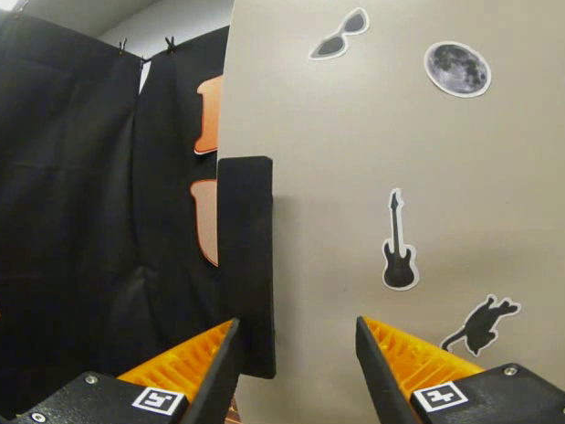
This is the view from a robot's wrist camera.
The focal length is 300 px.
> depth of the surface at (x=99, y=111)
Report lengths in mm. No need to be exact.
835 mm
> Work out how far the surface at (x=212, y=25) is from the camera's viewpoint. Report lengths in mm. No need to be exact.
1428 mm
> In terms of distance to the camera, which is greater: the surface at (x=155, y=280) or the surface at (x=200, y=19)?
the surface at (x=200, y=19)
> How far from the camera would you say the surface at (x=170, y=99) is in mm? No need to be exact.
920 mm
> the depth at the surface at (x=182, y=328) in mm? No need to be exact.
1004 mm
